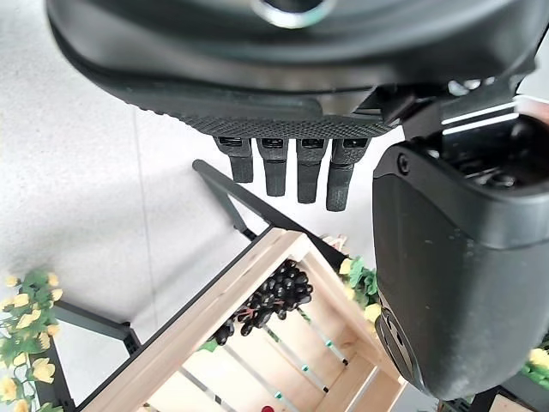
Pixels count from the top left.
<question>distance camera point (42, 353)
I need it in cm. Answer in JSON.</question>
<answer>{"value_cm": 37.2}</answer>
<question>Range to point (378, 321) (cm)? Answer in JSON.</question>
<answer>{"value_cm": 11.7}</answer>
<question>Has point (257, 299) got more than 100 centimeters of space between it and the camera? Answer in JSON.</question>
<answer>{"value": false}</answer>
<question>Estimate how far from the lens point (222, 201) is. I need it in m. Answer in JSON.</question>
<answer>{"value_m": 0.715}</answer>
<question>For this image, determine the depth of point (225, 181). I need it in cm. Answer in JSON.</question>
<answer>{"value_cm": 56.5}</answer>
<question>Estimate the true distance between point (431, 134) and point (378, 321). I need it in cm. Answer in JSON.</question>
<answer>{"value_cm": 8.8}</answer>
